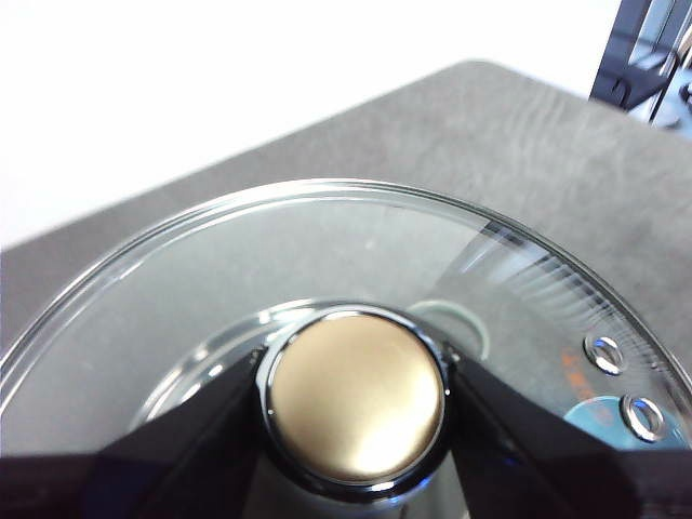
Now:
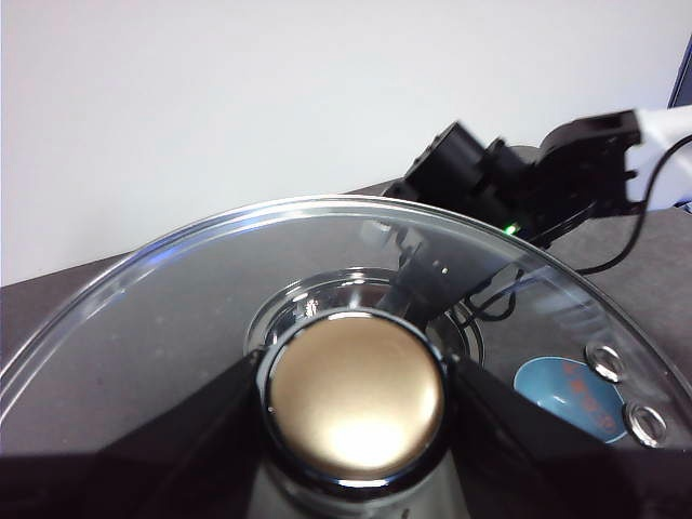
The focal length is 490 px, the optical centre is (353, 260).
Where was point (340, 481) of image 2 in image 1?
moved
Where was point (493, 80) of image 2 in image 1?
out of view
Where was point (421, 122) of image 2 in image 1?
[354, 42]
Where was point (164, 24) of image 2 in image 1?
out of view
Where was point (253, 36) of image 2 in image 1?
out of view
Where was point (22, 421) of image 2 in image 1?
out of view
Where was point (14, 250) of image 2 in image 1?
out of view
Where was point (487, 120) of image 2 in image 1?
[434, 34]
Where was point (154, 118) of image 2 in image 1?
out of view
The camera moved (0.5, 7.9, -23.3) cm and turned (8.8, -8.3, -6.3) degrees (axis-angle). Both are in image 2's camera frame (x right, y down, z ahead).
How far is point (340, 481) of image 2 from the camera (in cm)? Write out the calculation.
In image 1: it moved, so can't triangulate
Estimated depth ≈ 9.1 cm
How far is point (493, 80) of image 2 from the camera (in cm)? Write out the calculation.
In image 1: out of view, so can't triangulate
Estimated depth ≈ 110.9 cm
